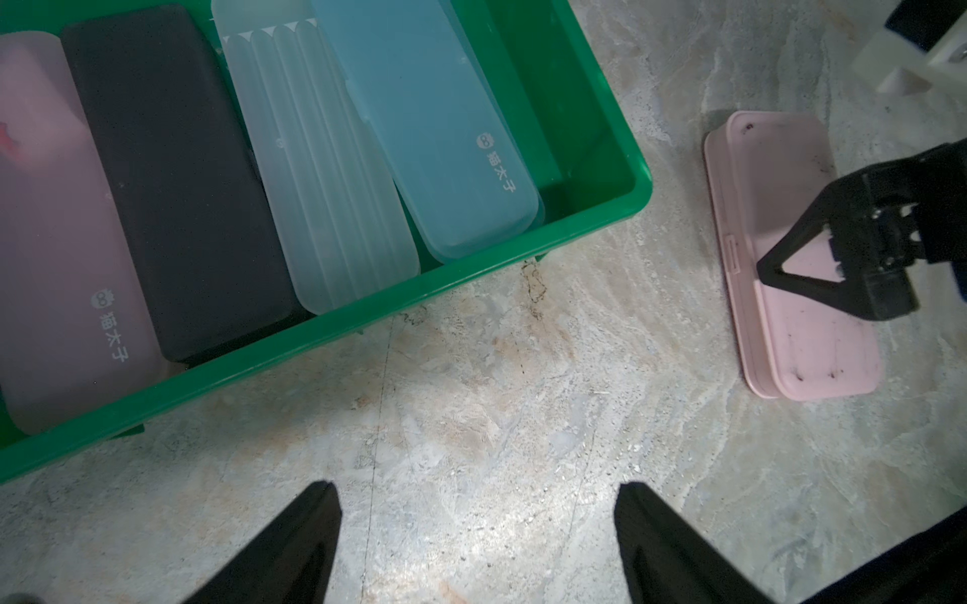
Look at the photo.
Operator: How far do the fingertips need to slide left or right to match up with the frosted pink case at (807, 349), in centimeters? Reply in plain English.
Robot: The side offset from the fingertips to the frosted pink case at (807, 349) works out to 24.7 cm right.
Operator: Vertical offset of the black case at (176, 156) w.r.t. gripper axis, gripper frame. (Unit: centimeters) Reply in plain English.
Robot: From the hand camera's perspective, the black case at (176, 156) is offset from the gripper centerline by 7.2 cm up.
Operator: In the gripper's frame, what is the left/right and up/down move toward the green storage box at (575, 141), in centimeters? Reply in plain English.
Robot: Before approaching the green storage box at (575, 141), the arm must first move 6.7 cm right and 7.6 cm up.
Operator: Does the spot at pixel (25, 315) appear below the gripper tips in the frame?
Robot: No.
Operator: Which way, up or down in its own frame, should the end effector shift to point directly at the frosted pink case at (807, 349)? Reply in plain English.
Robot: In the gripper's own frame, the vertical direction toward the frosted pink case at (807, 349) is down.
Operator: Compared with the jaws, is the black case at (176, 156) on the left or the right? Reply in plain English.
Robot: Horizontally, the black case at (176, 156) is offset from the gripper to the left.
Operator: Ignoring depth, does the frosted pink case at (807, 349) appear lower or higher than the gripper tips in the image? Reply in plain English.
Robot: In the image, the frosted pink case at (807, 349) appears higher than the gripper tips.
